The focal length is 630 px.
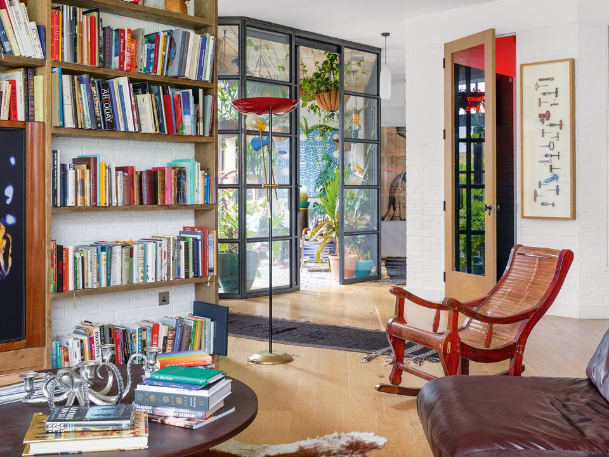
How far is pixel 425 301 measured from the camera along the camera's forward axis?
3.58 m

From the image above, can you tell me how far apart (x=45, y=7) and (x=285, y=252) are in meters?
4.11

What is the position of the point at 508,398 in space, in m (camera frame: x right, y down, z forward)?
(0.73, 0.61, 2.24)

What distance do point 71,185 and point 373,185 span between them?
493 cm

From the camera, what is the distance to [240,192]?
21.8 ft

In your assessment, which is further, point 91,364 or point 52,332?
point 52,332

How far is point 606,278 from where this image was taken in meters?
5.57

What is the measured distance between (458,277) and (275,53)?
3.09m

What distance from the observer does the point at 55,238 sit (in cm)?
365

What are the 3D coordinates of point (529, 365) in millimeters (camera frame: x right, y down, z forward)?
(1467, 892, 4073)

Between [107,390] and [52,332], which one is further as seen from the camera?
[52,332]

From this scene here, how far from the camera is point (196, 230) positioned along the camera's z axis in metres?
4.10

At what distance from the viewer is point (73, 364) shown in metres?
3.45

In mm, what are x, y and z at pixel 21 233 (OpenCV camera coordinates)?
(-1495, 28, 3328)

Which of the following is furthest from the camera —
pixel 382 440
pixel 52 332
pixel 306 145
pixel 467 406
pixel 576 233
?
pixel 306 145

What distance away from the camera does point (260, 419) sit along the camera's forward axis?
3115 millimetres

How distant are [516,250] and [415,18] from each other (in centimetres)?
367

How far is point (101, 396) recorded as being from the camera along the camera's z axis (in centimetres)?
215

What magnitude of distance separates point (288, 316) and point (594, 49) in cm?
363

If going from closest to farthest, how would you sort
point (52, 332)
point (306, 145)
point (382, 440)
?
point (382, 440) < point (52, 332) < point (306, 145)

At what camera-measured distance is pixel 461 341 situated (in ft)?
10.4

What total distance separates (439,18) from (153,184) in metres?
3.93

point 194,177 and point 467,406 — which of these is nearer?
point 467,406
